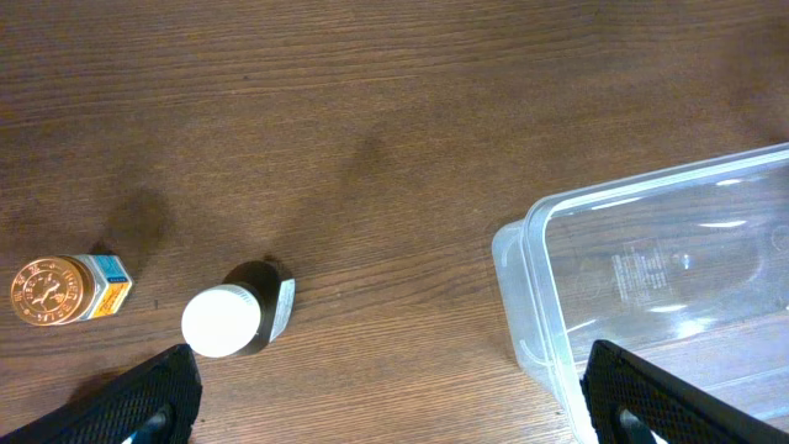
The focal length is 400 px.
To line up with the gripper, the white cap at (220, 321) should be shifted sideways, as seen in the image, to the right.
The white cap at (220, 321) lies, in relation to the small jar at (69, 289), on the right side of it in the image.
